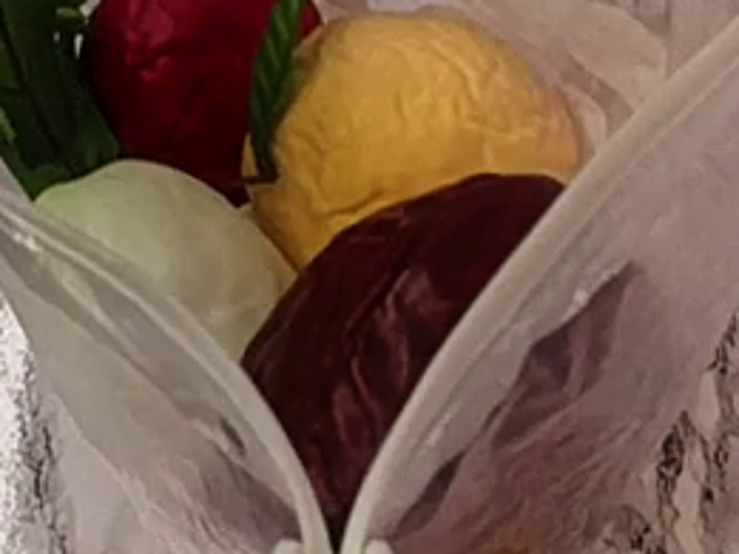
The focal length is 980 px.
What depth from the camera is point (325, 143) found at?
0.199 m

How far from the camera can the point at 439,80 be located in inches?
7.53

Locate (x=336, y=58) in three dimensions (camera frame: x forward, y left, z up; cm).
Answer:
(19.9, 0.7, 4.5)

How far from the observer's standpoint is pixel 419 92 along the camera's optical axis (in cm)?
19.1

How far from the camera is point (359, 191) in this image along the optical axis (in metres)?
0.195

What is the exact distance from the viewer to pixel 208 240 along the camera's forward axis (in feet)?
0.614

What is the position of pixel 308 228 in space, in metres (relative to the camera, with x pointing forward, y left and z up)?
(0.204, 0.013, 0.010)

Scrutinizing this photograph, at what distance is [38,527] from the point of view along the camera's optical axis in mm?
295

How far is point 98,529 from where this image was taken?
0.970 feet

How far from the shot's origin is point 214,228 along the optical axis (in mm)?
189

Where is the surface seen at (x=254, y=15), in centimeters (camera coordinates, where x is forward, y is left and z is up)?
(20.2, 2.4, 5.5)

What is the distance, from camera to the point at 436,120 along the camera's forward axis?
0.190 meters
